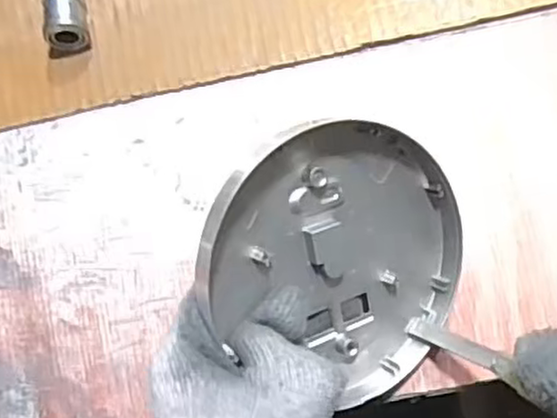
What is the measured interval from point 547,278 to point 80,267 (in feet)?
0.841

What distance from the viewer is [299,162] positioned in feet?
1.074

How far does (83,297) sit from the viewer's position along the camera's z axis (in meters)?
0.397

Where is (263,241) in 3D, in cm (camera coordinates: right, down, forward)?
(-0.7, 1.5, 32.2)

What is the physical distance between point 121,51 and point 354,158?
0.531 feet

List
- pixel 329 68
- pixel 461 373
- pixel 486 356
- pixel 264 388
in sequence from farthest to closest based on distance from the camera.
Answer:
pixel 329 68
pixel 461 373
pixel 486 356
pixel 264 388

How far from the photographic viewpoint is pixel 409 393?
1.186ft

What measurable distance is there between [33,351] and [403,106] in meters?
0.245

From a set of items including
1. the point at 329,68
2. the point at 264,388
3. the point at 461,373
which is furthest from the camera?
the point at 329,68

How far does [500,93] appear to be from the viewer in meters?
0.386

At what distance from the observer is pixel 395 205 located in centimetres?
35.1

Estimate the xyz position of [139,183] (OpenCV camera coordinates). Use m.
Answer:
(-0.077, -0.014, 0.404)

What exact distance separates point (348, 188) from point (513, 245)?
10.1 centimetres

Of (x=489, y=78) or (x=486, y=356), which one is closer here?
(x=486, y=356)

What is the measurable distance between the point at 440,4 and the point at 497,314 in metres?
0.170

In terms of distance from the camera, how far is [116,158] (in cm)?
40.9

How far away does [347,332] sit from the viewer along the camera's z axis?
1.151 ft

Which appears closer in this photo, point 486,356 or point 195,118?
point 486,356

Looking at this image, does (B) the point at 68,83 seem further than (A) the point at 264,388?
Yes

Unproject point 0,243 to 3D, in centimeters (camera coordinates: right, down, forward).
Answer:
(-15.6, 2.0, 41.0)

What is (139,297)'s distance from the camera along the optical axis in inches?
15.50

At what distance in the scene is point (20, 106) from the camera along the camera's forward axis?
16.57 inches

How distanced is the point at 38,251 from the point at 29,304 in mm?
30
